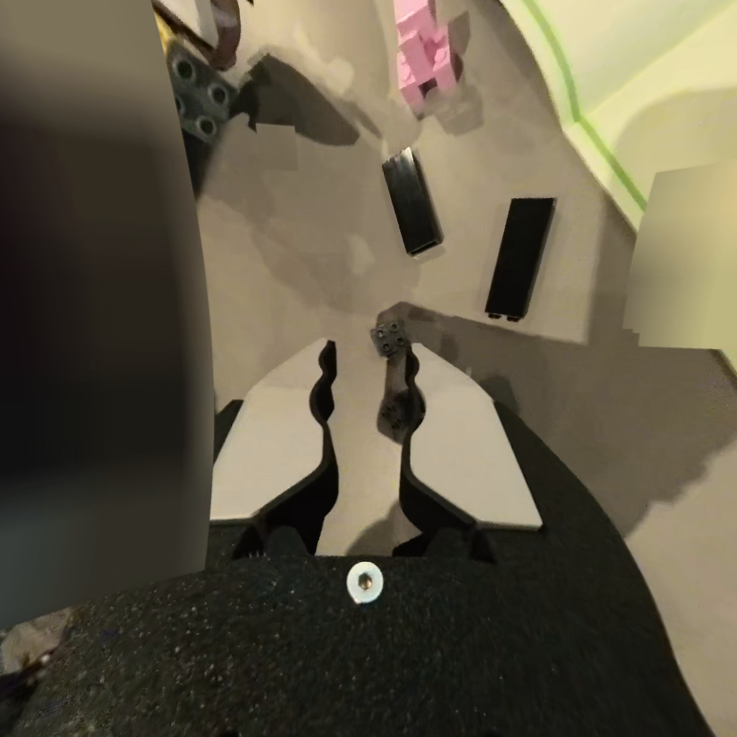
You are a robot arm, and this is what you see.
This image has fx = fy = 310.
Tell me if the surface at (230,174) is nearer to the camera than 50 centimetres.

yep

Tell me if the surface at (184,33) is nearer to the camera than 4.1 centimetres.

nope

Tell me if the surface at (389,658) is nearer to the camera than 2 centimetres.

nope

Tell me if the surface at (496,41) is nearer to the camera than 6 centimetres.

nope

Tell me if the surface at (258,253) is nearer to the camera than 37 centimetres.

yep

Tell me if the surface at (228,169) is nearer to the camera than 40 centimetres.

yep

